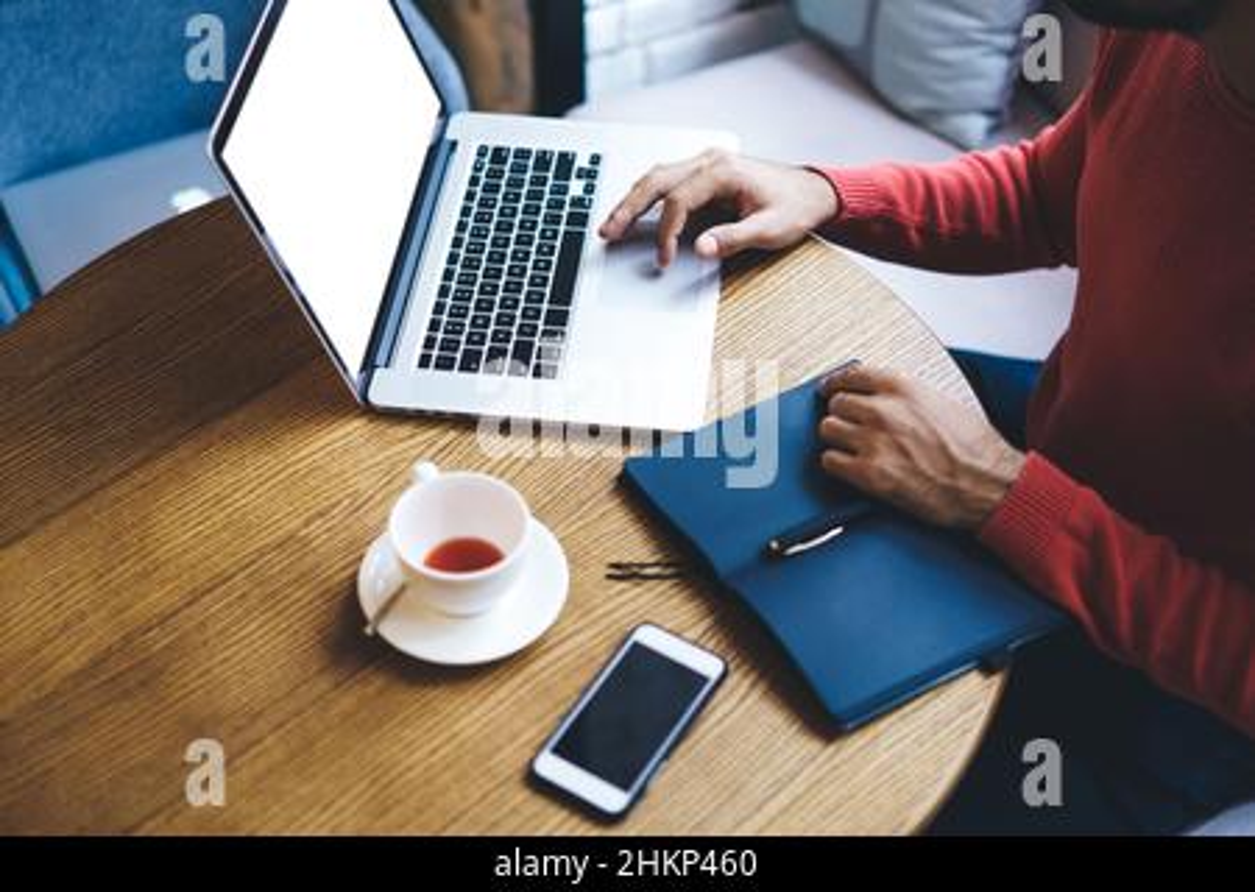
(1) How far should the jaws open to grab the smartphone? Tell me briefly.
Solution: The smartphone: about 6 centimeters.
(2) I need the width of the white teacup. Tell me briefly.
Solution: Approximately 9 centimeters.
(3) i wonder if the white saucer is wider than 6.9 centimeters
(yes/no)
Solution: Yes.
